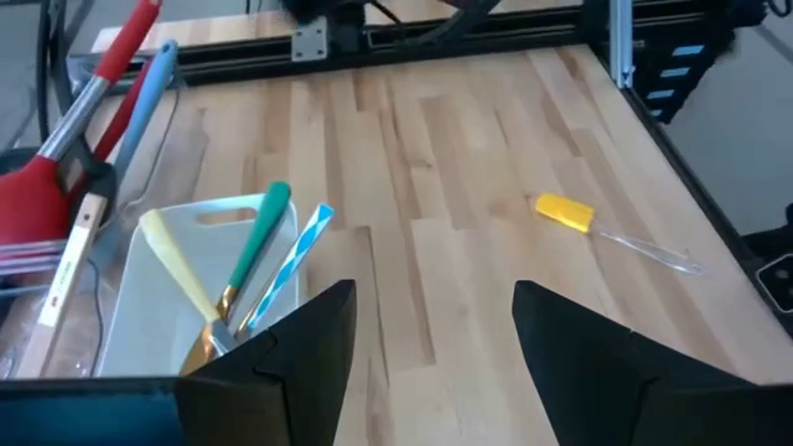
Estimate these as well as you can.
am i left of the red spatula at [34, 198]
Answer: No.
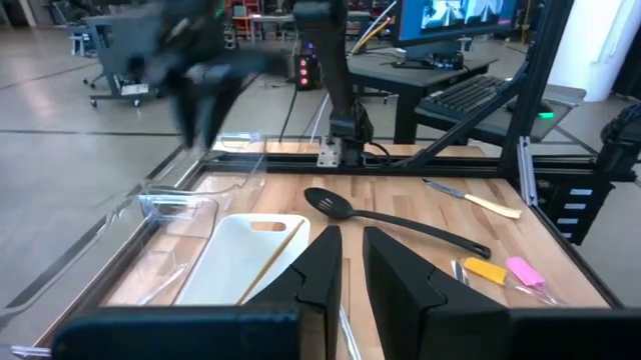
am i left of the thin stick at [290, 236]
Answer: No.
